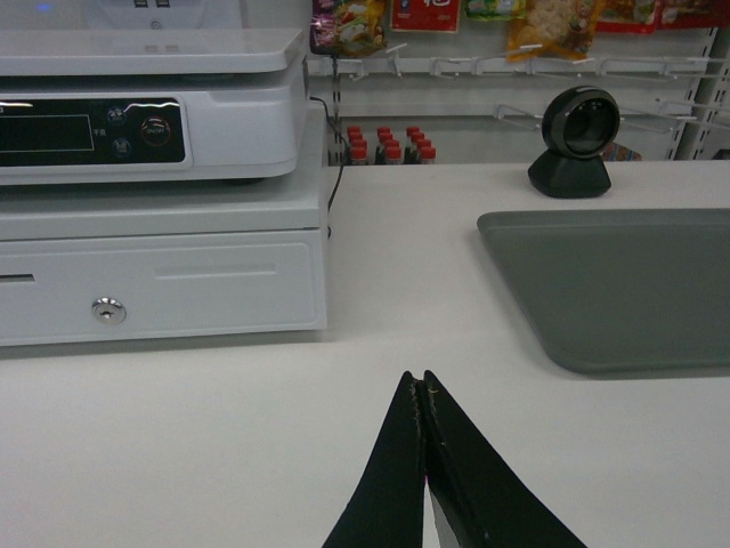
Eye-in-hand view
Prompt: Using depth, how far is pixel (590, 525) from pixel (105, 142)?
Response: 13.1 in

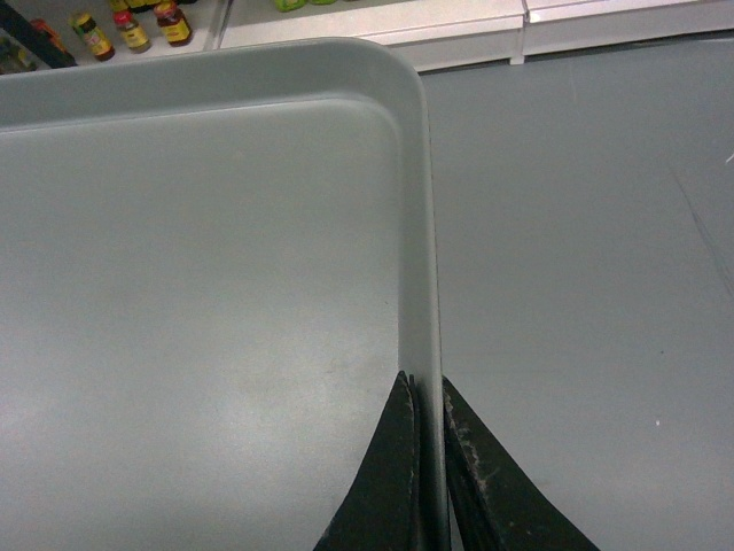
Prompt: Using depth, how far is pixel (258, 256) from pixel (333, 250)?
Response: 0.8 in

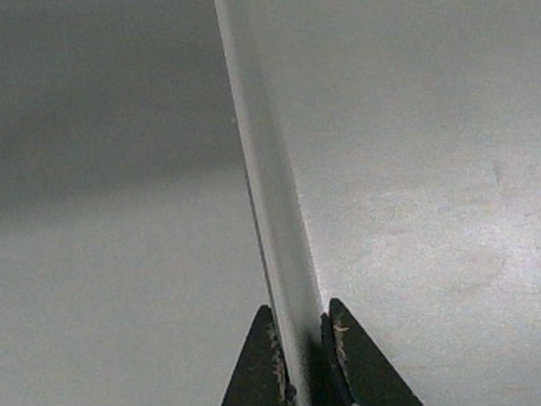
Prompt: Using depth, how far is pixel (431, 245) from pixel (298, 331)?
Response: 1.2 in

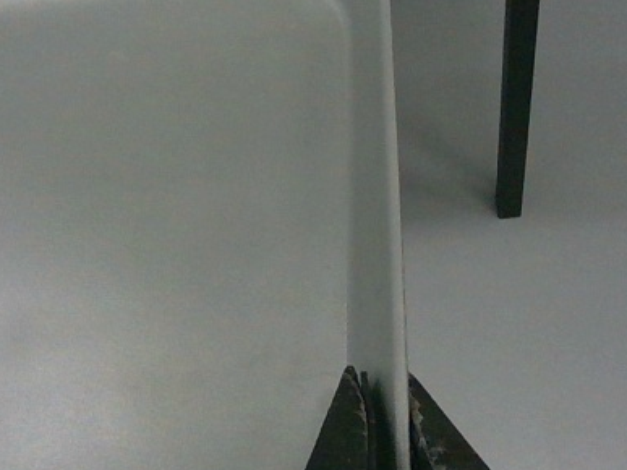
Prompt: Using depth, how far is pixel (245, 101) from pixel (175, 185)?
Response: 0.9 in

